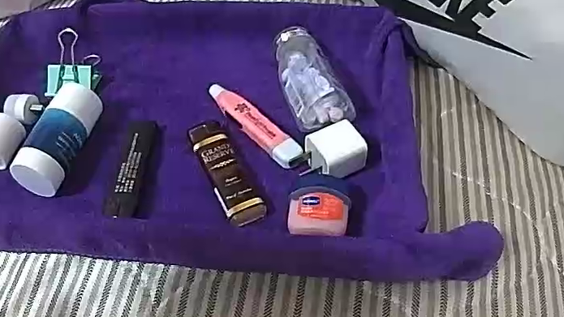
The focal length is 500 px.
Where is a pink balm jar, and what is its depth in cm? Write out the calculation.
Position in the image: (320, 203)
Edge pixels: (289, 204), (351, 207)
Size in the image = √((351 − 289)² + (207 − 204)²) = 62 px
Real size ≈ 3.4 cm
Distance from the camera = focal length × real size / size in the image = 500 × 3.4 / 62 = 27.4 cm
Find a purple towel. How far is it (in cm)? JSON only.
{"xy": [161, 53], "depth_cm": 38.7}
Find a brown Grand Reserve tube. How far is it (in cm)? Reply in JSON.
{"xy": [211, 144], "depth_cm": 31.5}
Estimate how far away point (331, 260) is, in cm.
25.0
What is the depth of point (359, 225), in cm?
28.6
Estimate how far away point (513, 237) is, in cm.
28.2
